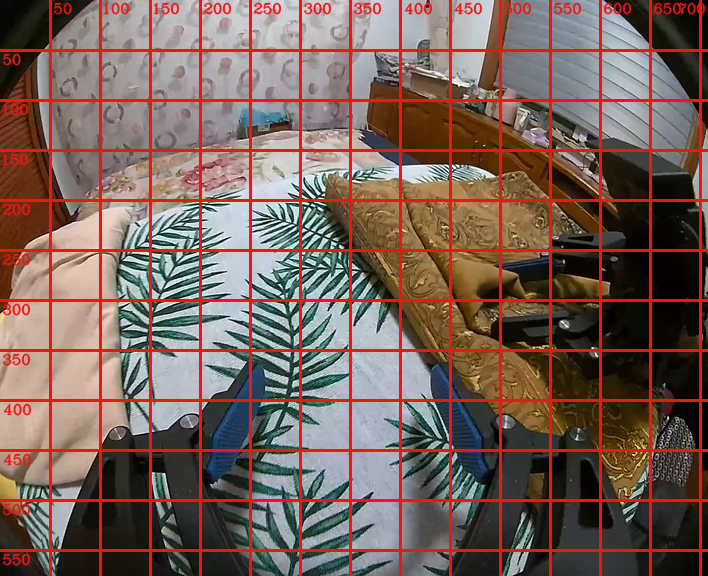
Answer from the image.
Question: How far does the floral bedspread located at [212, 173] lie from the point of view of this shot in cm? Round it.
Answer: Estimated at 84 cm.

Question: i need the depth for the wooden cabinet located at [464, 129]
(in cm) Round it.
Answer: About 122 cm.

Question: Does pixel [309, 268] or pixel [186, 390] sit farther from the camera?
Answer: Pixel [309, 268] sits farther back.

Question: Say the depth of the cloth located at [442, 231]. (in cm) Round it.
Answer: Approximately 21 cm.

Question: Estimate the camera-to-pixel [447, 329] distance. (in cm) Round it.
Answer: Close to 15 cm.

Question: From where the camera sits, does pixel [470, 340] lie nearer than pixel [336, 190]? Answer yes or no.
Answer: yes

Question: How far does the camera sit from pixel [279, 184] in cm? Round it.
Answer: Roughly 27 cm.

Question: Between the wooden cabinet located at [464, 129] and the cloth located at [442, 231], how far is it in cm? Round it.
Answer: About 146 cm, straight-line.

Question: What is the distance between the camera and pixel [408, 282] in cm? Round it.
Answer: It's roughly 17 cm from the lens.

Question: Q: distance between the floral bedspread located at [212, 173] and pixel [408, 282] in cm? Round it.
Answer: Somewhere around 96 cm.

